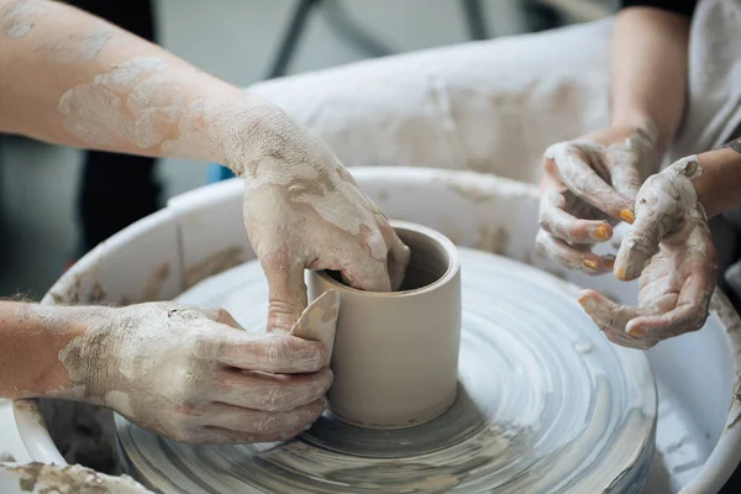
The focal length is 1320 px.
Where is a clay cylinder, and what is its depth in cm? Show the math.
Position in the image: (398, 337)
Edges: (371, 426), (430, 229)
Size in the image = sqrt((430 - 371)**2 + (426 - 229)**2) = 206 px
Physical size ~ 13.0 cm
Distance = focal length * physical size / size in the image = 1320 * 13.0 / 206 = 83.3 cm
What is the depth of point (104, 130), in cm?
94.0
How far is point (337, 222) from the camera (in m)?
0.831
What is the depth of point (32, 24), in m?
0.934
